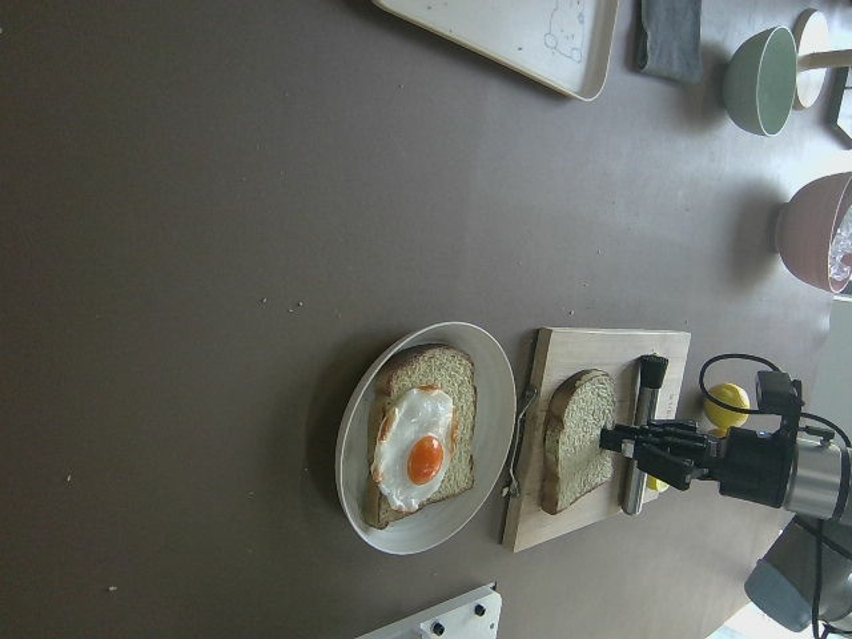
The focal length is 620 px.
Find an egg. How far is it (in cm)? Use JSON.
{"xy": [418, 431], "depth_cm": 49.0}
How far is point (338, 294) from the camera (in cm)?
45.1
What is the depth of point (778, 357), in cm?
118.3
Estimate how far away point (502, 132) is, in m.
0.538
